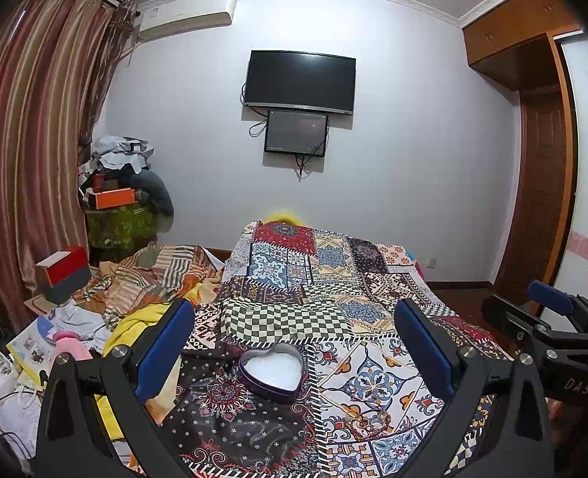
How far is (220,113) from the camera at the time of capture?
145.8 centimetres

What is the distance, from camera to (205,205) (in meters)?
1.664

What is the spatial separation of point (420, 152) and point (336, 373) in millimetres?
1686

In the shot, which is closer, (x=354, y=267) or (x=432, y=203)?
(x=354, y=267)

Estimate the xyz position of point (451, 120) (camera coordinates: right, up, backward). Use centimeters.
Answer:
(124.9, 92.6, -141.9)

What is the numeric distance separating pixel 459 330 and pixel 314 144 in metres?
1.350

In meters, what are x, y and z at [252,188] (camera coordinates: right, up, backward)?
(-0.289, 0.349, -1.627)

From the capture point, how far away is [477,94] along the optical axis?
1.321 m

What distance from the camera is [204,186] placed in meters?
1.620

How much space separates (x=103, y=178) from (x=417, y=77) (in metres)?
2.353

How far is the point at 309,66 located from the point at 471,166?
4.922ft

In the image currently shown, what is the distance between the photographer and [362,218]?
168.0cm

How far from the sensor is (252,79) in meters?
1.335

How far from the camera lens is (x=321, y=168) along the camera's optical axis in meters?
1.575

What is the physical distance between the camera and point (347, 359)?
36.6 cm

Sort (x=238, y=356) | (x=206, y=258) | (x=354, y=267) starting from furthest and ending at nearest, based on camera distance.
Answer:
(x=206, y=258)
(x=354, y=267)
(x=238, y=356)

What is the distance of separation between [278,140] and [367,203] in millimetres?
752

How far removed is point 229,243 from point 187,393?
153.5 centimetres

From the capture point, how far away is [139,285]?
29.97 inches

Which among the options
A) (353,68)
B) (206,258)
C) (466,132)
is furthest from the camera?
(466,132)

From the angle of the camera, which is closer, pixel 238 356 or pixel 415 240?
pixel 238 356

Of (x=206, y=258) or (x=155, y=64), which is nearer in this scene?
(x=206, y=258)

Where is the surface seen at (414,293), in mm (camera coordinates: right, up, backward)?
(423, -193, -753)
